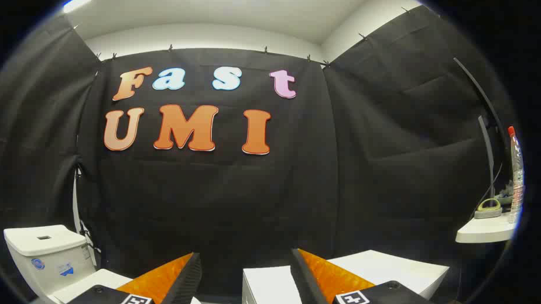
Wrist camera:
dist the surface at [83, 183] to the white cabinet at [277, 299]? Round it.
Approximately 161 cm.

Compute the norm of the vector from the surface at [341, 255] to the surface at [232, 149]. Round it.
Approximately 108 cm.

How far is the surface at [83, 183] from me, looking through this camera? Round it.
Approximately 94 cm.

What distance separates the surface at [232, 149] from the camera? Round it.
Approximately 114 cm.

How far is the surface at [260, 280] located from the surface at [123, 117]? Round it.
Approximately 140 cm.

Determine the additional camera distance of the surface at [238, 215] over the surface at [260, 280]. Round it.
Approximately 69 cm.

